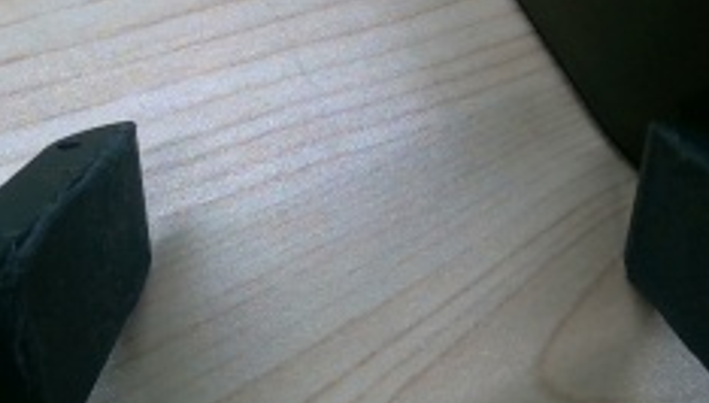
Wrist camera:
* **point (201, 246) distance from lens:** 0.10 m
* **depth excess of point (277, 83) over point (634, 43):** 0.02 m
* **3D distance between point (562, 286) and point (334, 246):** 0.04 m
* **point (162, 353) depth value:** 0.10 m
